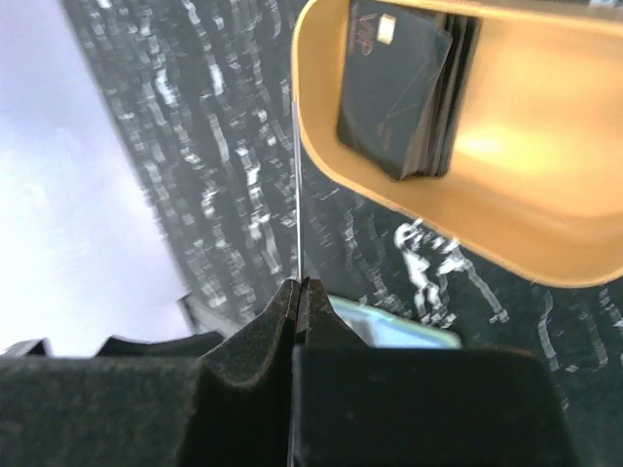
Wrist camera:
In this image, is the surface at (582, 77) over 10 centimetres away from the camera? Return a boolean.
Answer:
true
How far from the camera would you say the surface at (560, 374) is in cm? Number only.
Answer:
24.5
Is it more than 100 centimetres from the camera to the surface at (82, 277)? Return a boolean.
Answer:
false
